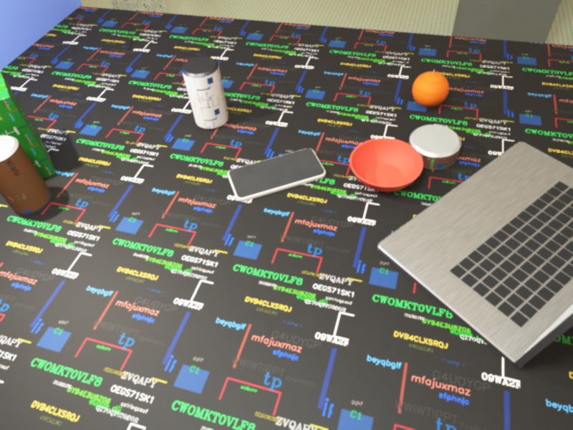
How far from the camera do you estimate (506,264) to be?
63.7cm

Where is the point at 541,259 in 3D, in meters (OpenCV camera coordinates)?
(0.354, 0.061, 0.639)

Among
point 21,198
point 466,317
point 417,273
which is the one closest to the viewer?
point 466,317

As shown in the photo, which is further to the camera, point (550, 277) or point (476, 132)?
point (476, 132)

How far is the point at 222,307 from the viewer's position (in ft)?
2.095

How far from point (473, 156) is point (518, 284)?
0.269m

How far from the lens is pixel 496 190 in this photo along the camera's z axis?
72.9cm

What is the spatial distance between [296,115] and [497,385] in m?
0.588

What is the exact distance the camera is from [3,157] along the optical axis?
69.5 cm

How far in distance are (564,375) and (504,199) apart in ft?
0.897

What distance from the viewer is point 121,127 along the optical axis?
923 millimetres

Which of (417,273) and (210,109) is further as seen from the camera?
(210,109)

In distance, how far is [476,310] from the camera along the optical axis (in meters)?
0.596

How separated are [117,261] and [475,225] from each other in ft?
1.777

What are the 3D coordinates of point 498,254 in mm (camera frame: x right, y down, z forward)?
(299, 55, 651)

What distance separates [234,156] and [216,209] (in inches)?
5.12

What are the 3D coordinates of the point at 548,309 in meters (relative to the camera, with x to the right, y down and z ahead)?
(0.335, 0.121, 0.590)

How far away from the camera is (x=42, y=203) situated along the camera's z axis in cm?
78.1

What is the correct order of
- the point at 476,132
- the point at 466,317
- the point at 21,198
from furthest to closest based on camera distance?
the point at 476,132 > the point at 21,198 > the point at 466,317

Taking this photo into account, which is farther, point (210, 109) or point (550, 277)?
point (210, 109)

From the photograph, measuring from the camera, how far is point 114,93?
1.006 metres

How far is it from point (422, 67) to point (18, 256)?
33.58 inches

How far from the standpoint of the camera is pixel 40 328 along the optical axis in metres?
0.636
